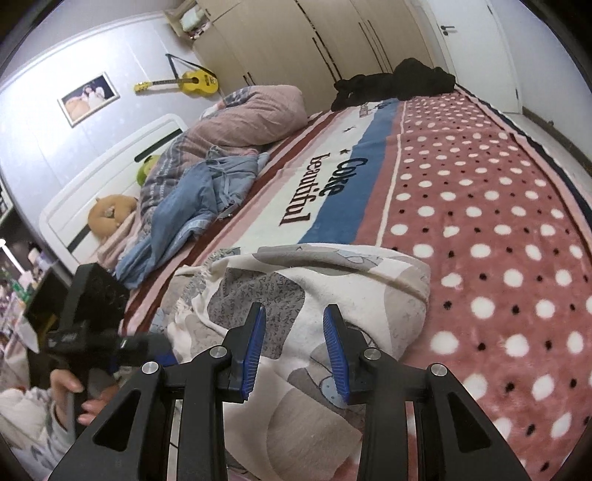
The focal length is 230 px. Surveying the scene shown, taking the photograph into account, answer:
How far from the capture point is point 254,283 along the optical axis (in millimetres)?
175

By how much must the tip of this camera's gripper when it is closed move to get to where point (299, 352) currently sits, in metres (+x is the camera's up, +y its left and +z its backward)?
(-0.018, -0.003, 0.014)

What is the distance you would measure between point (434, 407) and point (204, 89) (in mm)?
2649

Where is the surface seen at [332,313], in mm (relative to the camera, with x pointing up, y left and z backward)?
(-30, -20, -106)

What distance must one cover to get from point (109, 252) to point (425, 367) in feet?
3.612

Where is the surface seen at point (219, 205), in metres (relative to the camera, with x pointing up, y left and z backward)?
(0.118, 0.182, -0.555)

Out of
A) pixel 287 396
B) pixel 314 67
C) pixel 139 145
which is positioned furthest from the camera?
pixel 314 67

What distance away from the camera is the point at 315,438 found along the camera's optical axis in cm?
8.1

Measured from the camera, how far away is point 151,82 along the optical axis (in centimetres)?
133.0

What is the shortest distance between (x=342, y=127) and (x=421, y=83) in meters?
0.417

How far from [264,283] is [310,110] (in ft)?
7.174

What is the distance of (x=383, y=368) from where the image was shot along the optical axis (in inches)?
2.58

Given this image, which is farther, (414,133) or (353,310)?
(414,133)

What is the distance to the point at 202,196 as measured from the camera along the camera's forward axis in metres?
0.505

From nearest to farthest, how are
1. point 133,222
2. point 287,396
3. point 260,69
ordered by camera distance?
point 287,396 → point 133,222 → point 260,69

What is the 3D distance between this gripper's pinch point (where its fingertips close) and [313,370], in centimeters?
3.6

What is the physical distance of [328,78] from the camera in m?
1.545

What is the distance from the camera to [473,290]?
135mm

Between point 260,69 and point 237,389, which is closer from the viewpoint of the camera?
point 237,389

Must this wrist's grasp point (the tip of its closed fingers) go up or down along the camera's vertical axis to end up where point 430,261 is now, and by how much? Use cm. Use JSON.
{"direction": "up", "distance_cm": 2.8}

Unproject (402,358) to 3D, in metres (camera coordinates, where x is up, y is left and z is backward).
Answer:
(-0.075, -0.079, -0.134)

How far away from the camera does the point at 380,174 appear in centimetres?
33.2

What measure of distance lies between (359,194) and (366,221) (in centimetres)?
7.3

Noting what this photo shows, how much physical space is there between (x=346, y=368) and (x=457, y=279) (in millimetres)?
146

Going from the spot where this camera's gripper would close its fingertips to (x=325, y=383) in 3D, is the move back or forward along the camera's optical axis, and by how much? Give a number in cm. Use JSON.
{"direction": "back", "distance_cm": 3.1}

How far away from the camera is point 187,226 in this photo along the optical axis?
48.4cm

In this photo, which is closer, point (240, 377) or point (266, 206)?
point (240, 377)
